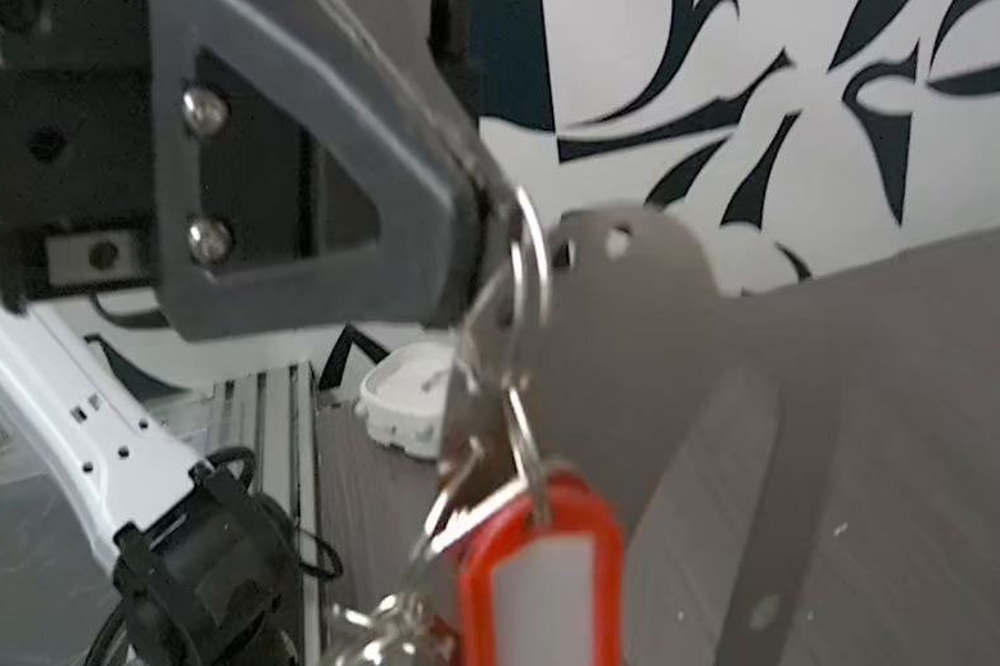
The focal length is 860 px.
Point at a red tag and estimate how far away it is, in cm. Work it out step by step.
Location: (538, 579)
Endpoints: (460, 612), (620, 612)
Size in pixels = 620 - 460 = 160 px
True size: about 2.0 cm
Distance = focal length * true size / size in pixels = 860 * 2.0 / 160 = 10.8 cm
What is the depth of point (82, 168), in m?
0.159
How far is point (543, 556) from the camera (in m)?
0.106
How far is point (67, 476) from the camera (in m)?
0.446
